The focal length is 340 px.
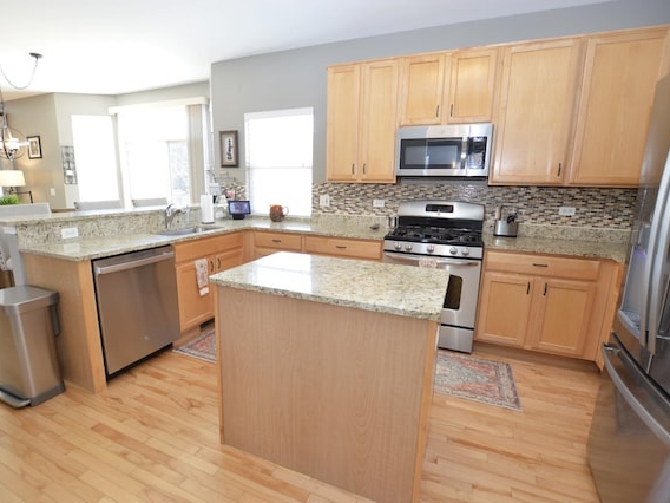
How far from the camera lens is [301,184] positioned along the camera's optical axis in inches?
154

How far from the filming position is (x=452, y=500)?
5.01 ft

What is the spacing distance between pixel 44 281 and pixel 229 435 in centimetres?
162

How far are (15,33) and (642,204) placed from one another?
16.7 ft

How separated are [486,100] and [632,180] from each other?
118 cm

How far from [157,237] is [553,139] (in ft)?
10.4

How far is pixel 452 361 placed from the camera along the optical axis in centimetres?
272

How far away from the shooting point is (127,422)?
190 cm

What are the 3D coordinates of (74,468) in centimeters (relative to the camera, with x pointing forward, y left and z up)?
(158, 127, -106)

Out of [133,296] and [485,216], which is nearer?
[133,296]

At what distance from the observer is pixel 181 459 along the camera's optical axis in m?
1.66

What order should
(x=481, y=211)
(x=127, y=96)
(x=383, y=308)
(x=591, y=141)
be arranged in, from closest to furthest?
(x=383, y=308), (x=591, y=141), (x=481, y=211), (x=127, y=96)

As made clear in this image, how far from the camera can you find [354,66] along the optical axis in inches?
122

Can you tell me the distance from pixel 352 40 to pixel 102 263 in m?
3.06

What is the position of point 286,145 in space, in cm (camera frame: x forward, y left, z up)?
(388, 58, 123)

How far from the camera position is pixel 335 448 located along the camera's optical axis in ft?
4.91

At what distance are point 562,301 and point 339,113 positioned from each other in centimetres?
244

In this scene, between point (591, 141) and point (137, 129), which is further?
point (137, 129)

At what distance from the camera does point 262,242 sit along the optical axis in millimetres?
3464

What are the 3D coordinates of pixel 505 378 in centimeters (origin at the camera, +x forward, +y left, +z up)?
(253, -124, -93)

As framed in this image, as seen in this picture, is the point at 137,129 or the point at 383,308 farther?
the point at 137,129

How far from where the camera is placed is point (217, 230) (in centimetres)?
306

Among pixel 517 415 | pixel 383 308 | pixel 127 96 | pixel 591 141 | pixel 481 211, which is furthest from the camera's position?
pixel 127 96
